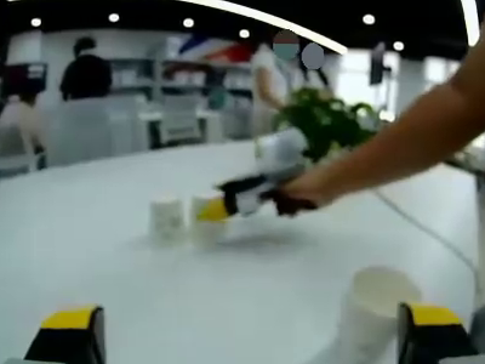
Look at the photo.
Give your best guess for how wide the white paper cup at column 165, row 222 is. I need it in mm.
56
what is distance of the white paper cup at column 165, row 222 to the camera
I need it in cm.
40.2
